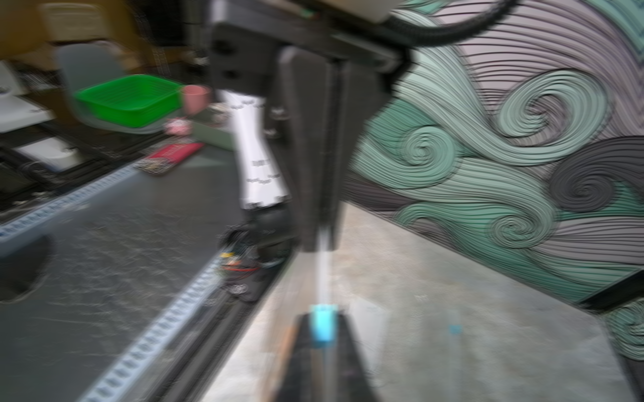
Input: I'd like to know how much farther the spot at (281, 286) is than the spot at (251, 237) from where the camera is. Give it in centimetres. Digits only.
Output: 6.7
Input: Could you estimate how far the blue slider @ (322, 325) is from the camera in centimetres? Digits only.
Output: 8.9
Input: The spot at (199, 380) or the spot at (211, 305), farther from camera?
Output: spot at (211, 305)
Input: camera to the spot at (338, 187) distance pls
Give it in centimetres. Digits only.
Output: 10.1
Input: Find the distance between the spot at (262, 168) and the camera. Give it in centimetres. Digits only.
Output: 37.9
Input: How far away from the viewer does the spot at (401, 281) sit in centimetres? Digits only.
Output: 52.1
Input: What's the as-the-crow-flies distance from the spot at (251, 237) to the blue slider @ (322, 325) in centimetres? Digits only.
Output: 32.6
